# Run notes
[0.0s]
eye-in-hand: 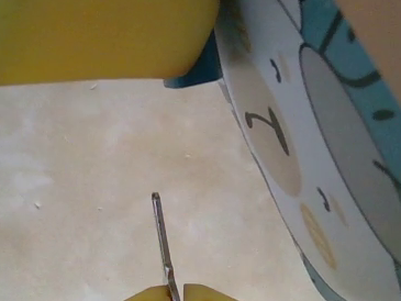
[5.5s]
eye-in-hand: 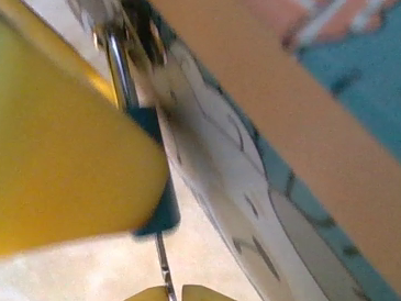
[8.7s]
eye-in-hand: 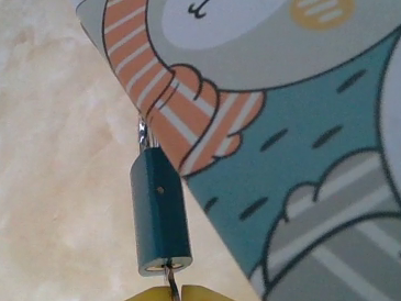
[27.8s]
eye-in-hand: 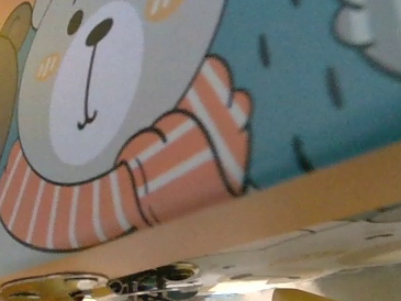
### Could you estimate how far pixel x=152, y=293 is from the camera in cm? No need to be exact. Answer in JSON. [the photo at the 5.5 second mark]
{"answer_cm": 9}

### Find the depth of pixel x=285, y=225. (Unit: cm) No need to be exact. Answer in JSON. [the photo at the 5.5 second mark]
{"answer_cm": 7}

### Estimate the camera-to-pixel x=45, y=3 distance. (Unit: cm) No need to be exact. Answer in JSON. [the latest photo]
{"answer_cm": 7}

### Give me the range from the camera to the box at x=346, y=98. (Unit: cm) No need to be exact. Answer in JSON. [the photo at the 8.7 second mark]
{"answer_cm": 5}

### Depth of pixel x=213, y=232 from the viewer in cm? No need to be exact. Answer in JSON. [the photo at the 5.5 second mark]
{"answer_cm": 14}

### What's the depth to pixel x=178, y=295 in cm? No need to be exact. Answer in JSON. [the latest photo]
{"answer_cm": 11}

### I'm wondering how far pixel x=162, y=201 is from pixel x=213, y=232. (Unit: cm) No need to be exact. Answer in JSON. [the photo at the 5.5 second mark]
{"answer_cm": 6}

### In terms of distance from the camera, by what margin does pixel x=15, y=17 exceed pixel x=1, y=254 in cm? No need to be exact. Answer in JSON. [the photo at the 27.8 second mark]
{"answer_cm": 2}

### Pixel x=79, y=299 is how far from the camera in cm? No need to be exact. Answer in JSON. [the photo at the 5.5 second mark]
{"answer_cm": 14}

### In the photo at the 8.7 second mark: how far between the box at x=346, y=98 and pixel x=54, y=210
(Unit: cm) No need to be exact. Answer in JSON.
{"answer_cm": 14}

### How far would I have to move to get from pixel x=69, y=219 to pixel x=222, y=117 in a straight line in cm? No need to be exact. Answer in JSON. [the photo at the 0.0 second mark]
{"answer_cm": 6}

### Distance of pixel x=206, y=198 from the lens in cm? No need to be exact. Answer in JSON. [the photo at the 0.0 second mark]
{"answer_cm": 13}

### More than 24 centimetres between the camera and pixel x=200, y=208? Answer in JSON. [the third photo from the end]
{"answer": false}

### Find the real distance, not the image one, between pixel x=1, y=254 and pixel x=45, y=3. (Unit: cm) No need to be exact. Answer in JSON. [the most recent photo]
{"answer_cm": 4}

